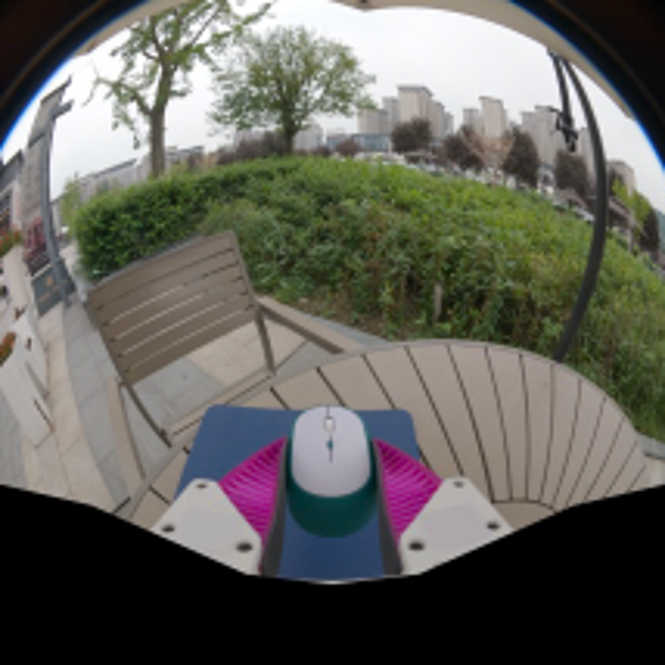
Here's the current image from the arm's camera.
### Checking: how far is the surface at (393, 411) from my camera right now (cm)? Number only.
30.9

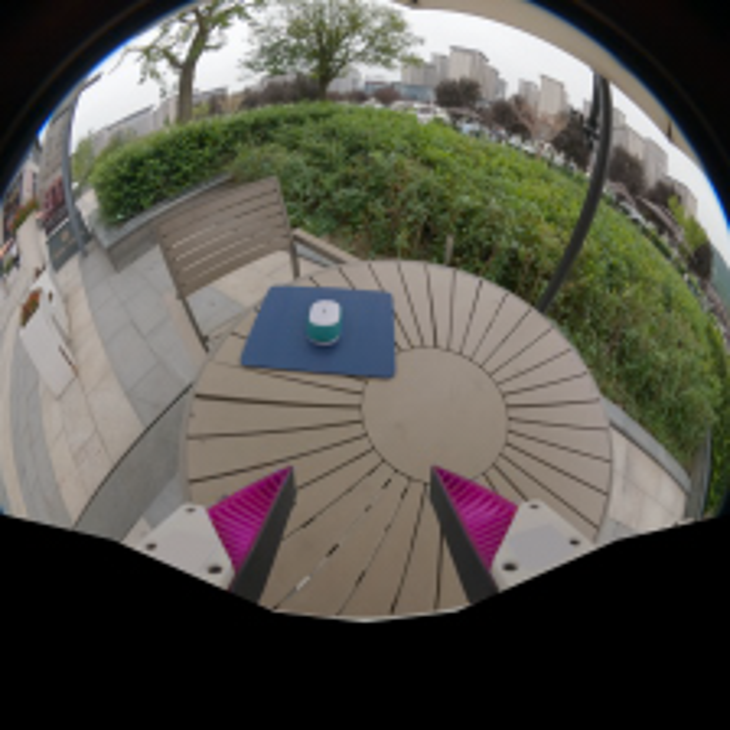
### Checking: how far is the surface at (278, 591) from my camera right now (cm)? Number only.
24.4

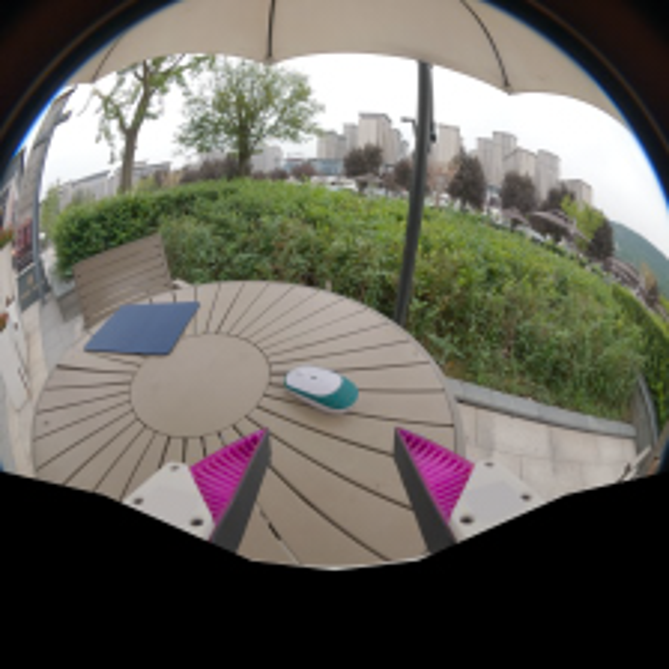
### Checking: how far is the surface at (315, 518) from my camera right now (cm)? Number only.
20.9

